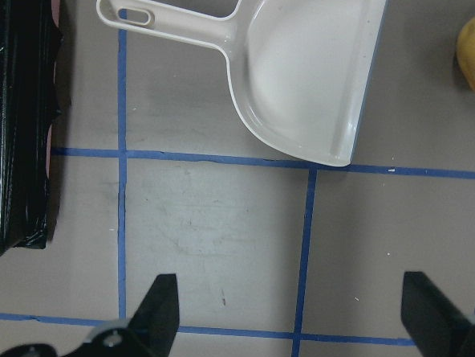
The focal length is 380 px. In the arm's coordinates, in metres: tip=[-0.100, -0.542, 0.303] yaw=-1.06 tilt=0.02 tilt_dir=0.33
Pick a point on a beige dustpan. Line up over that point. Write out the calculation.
Beige dustpan: pixel (305, 73)
Where the gripper would land: (277, 170)
Offset right in the picture ≈ 0.034 m
Offset up in the picture ≈ 0.116 m
Picture right, in the arm's axes = (cos(yaw), sin(yaw)) = (cos(-1.06), sin(-1.06)) = (0.489, -0.872)
Picture up, in the arm's axes = (-sin(yaw), cos(yaw)) = (0.872, 0.489)
Move = offset right · picture right + offset up · picture up = 0.034 · (0.489, -0.872) + 0.116 · (0.872, 0.489) = (0.118, 0.027) m
Target = tip + move = (-0.100, -0.542) + (0.118, 0.027) = (0.018, -0.515) m
Distance to move = √(0.118² + 0.027²) = 0.121 m
Lined up already (within 0.02 m)? 0.121 ≥ 0.02, so no
